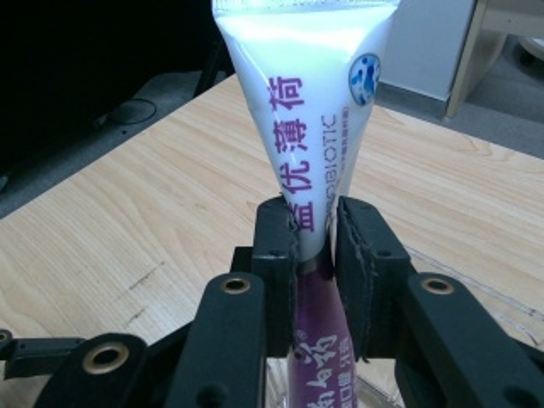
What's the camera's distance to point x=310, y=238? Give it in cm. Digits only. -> 9.3
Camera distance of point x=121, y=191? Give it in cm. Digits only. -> 32.5
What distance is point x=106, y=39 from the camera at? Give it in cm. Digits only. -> 133.2
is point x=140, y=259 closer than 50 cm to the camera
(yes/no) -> yes
